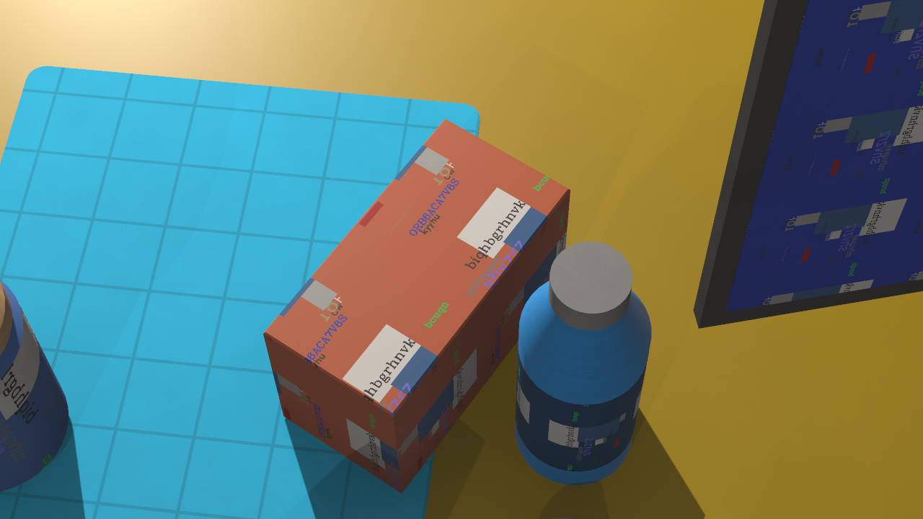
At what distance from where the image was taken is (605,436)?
66.3 cm

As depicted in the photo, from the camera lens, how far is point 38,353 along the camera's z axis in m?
0.667

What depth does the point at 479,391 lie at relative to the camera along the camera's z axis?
72.3cm

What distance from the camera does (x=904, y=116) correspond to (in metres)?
0.518

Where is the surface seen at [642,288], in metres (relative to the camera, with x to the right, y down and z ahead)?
(0.082, 0.013, 0.750)

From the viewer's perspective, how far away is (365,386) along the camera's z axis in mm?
639

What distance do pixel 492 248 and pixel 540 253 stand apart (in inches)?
1.28

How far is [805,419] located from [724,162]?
136 mm

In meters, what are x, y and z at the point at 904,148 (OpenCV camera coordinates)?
(0.143, -0.036, 0.535)

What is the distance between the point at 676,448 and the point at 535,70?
0.209 metres

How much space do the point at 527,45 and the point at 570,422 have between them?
241mm

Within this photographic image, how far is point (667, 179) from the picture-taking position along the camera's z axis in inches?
30.68

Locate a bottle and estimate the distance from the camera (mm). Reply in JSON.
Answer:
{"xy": [581, 366], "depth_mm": 616}

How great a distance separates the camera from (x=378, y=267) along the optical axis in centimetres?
66.5

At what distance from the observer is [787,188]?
54.4 centimetres

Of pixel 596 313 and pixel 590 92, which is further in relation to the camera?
pixel 590 92

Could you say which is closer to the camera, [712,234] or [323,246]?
[712,234]

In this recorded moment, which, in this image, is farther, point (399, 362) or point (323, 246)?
point (323, 246)
